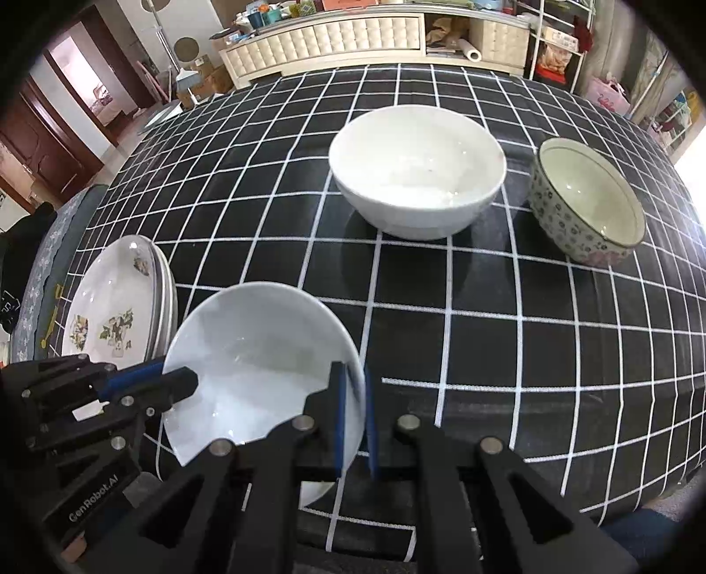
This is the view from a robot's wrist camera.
How far away does the point at (145, 272) sit from the point where this was shot in cm? Answer in a sentence.
Answer:
It's 18.0 cm away.
Of the white grid @ (507, 335) and the large white bowl @ (415, 172), which lies nearer to the camera? Answer in a sentence.
Answer:
The nearer one is the white grid.
Which of these two is further from the camera: the point at (402, 431), the point at (178, 359)? Answer in a sentence.
Answer:
The point at (178, 359) is the more distant one.
Quick one: depth of the point at (246, 321) in cm? Tell me briefly.
Answer:
About 13.5 cm from the camera.
The large white bowl @ (415, 172) from the white grid @ (507, 335), distance in cm? Answer in a sentence.
Answer:
I'd say 13.3 cm.
Of the point at (344, 87) and the point at (276, 276), which lies nearer to the camera? Tell me briefly.
Answer:
The point at (276, 276), I think.
